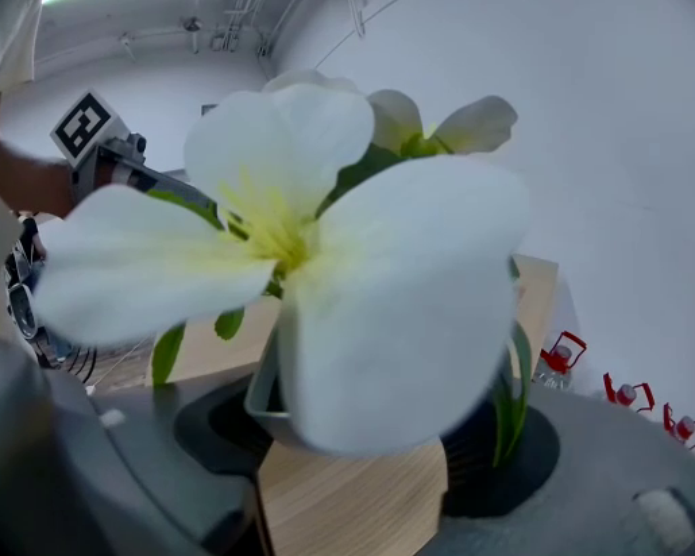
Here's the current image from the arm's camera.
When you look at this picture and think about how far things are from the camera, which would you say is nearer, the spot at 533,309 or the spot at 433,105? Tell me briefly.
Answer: The closer one is the spot at 533,309.
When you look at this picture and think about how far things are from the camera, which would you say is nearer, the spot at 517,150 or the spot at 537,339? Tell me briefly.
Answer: The closer one is the spot at 537,339.
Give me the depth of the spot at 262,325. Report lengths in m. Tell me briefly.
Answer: About 0.350 m.
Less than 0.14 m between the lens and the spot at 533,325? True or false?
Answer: false
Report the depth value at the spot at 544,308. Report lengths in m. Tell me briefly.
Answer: Its depth is about 0.303 m.
